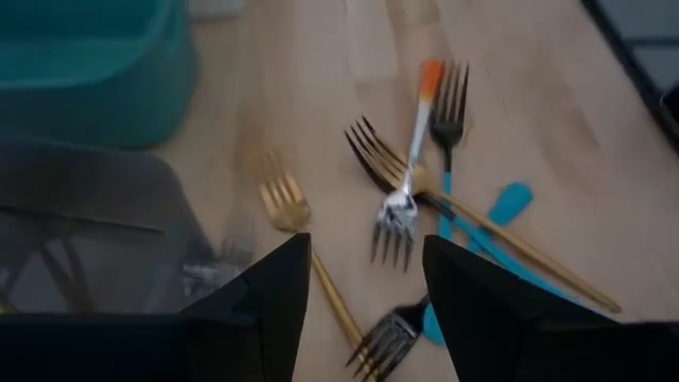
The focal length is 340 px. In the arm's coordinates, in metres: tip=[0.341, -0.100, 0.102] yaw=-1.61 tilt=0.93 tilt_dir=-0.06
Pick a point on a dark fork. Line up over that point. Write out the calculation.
Dark fork: pixel (387, 343)
Going straight down, the gripper lands at: (356, 326)
Error right in the picture ≈ 0.017 m
Error up in the picture ≈ -0.008 m
Picture right, in the arm's axes = (cos(yaw), sin(yaw)) = (cos(-1.61), sin(-1.61)) = (-0.039, -0.999)
Picture up, in the arm's axes = (-sin(yaw), cos(yaw)) = (0.999, -0.039)
Move = error right * picture right + error up * picture up = 0.017 * (-0.039, -0.999) + (-0.008) * (0.999, -0.039) = (-0.009, -0.017) m
Goal = tip + move = (0.341, -0.100) + (-0.009, -0.017) = (0.332, -0.117) m
Length of the move = sqrt((-0.009)^2 + (-0.017)^2) = 0.019 m
Lined up before moving (within 0.02 m)? 0.019 < 0.02, so yes
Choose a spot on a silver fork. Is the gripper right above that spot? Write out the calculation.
Silver fork: pixel (397, 215)
Going straight down, the gripper lands at: (356, 326)
Error right in the picture ≈ 0.029 m
Error up in the picture ≈ 0.070 m
Picture right, in the arm's axes = (cos(yaw), sin(yaw)) = (cos(-1.61), sin(-1.61)) = (-0.039, -0.999)
Picture up, in the arm's axes = (-sin(yaw), cos(yaw)) = (0.999, -0.039)
Move = error right * picture right + error up * picture up = 0.029 * (-0.039, -0.999) + 0.070 * (0.999, -0.039) = (0.069, -0.032) m
Goal = tip + move = (0.341, -0.100) + (0.069, -0.032) = (0.410, -0.132) m
Length of the move = sqrt(0.069^2 + (-0.032)^2) = 0.076 m
Lined up (within 0.02 m)? 0.076 >= 0.02, so no
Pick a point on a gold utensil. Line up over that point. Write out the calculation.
Gold utensil: pixel (380, 155)
Going straight down, the gripper lands at: (356, 326)
Error right in the picture ≈ 0.019 m
Error up in the picture ≈ 0.117 m
Picture right, in the arm's axes = (cos(yaw), sin(yaw)) = (cos(-1.61), sin(-1.61)) = (-0.039, -0.999)
Picture up, in the arm's axes = (-sin(yaw), cos(yaw)) = (0.999, -0.039)
Move = error right * picture right + error up * picture up = 0.019 * (-0.039, -0.999) + 0.117 * (0.999, -0.039) = (0.116, -0.024) m
Goal = tip + move = (0.341, -0.100) + (0.116, -0.024) = (0.457, -0.124) m
Length of the move = sqrt(0.116^2 + (-0.024)^2) = 0.118 m
Lined up before moving (within 0.02 m)? 0.118 >= 0.02, so no
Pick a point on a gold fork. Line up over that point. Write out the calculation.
Gold fork: pixel (286, 205)
Going straight down, the gripper lands at: (356, 326)
Error right in the picture ≈ -0.046 m
Error up in the picture ≈ 0.079 m
Picture right, in the arm's axes = (cos(yaw), sin(yaw)) = (cos(-1.61), sin(-1.61)) = (-0.039, -0.999)
Picture up, in the arm's axes = (-sin(yaw), cos(yaw)) = (0.999, -0.039)
Move = error right * picture right + error up * picture up = -0.046 * (-0.039, -0.999) + 0.079 * (0.999, -0.039) = (0.081, 0.043) m
Goal = tip + move = (0.341, -0.100) + (0.081, 0.043) = (0.422, -0.057) m
Length of the move = sqrt(0.081^2 + 0.043^2) = 0.092 m
Lined up before moving (within 0.02 m)? 0.092 >= 0.02, so no
